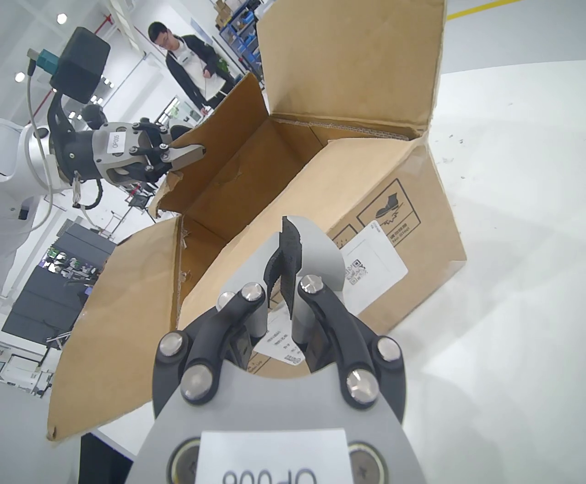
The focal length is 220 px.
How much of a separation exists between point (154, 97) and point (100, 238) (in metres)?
3.610

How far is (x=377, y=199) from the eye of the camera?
13.5cm

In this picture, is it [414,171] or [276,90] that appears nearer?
[414,171]

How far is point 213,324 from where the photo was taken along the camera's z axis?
0.070 meters

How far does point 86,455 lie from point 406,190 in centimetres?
60.2

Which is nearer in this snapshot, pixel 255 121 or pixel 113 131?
pixel 113 131

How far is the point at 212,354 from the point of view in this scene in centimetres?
6.1

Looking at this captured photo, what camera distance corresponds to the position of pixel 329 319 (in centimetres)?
7.2

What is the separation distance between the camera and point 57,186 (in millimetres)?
241

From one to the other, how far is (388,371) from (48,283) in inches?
225.61

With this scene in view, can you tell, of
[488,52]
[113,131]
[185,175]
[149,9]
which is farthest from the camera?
[149,9]

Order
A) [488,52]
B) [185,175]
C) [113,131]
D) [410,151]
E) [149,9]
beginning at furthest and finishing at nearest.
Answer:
1. [149,9]
2. [488,52]
3. [185,175]
4. [113,131]
5. [410,151]

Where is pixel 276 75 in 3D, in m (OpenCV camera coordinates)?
(-0.013, -0.185, 0.249)

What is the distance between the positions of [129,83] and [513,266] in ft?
23.519

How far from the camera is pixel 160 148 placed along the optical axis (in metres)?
0.256

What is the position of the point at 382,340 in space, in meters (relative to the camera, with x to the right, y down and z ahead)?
(0.030, 0.034, 0.068)

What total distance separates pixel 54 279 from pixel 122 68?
4.866m

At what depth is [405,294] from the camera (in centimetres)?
19.0

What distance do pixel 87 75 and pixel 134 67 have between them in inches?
273.03

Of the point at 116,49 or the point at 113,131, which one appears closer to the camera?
the point at 113,131

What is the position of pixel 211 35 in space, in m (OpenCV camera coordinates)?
(-1.480, -3.875, 4.023)

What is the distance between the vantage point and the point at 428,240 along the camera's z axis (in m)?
0.168

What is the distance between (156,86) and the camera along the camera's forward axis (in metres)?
5.128
